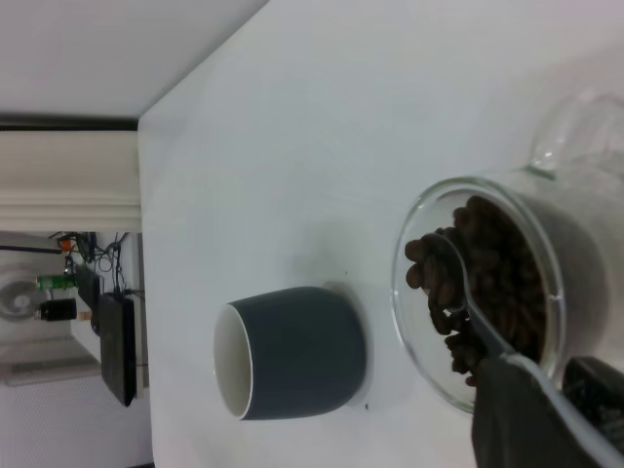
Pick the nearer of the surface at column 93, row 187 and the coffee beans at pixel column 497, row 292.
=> the coffee beans at pixel column 497, row 292
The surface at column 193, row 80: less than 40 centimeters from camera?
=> no
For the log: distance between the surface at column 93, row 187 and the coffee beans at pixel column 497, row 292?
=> 92.1 centimeters
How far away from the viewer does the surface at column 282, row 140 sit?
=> 52.8 centimeters
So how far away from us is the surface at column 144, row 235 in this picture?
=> 102.3 centimeters
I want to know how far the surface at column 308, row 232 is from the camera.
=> 49.1 centimeters
